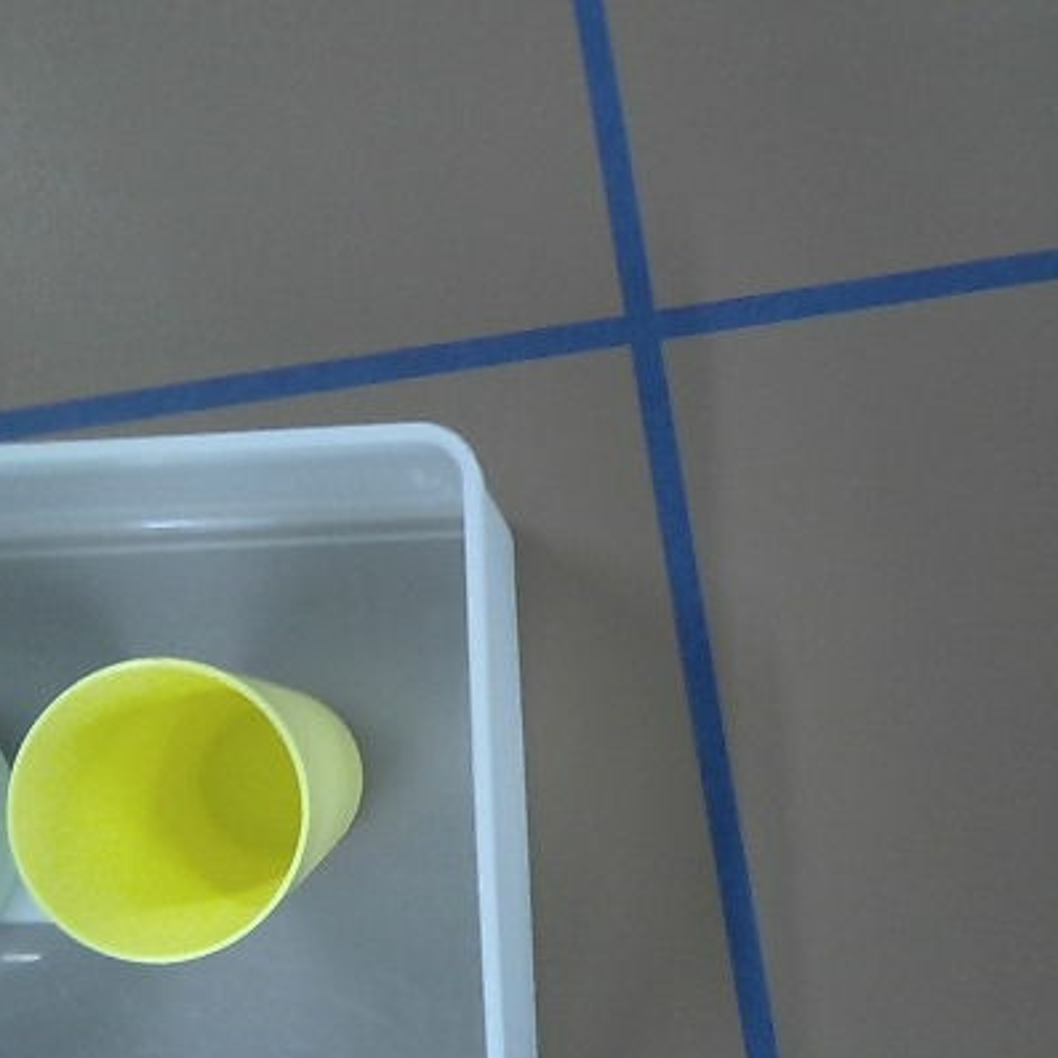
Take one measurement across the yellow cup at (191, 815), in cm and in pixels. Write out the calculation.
Real size ≈ 8.5 cm
Opposite edges: (64, 694), (281, 900)
Size in the image = √((281 - 64)² + (900 - 694)²) = 299 px
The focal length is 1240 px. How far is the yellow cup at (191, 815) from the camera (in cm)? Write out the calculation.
Depth = focal length · real size / size in the image = 1240 · 8.5 / 299 = 35.3 cm
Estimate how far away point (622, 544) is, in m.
0.397
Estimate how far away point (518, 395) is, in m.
0.401
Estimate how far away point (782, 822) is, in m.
0.391
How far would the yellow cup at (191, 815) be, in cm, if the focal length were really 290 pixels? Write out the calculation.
Depth = focal length · real size / size in the image = 290 · 8.5 / 299 = 8.2 cm
